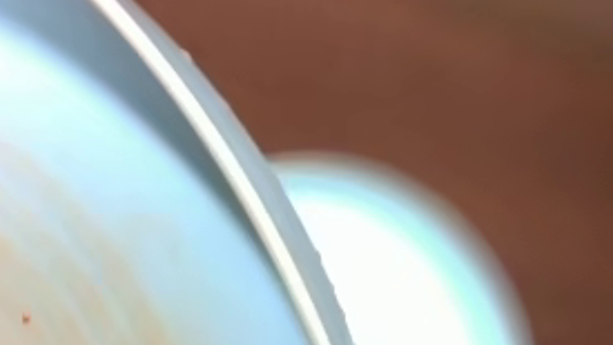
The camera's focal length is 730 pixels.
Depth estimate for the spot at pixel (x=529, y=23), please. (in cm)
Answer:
It's 50.2 cm away.
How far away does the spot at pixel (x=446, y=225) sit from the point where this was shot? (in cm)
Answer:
The spot at pixel (x=446, y=225) sits about 39.0 cm away.
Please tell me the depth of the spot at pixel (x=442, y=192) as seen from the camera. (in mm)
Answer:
I'd say 402 mm.
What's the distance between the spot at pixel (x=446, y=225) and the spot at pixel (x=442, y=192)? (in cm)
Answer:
Somewhere around 2.1 cm.
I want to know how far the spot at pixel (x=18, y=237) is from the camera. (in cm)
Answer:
12.0 cm.
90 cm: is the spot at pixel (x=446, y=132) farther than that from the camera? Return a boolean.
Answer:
false
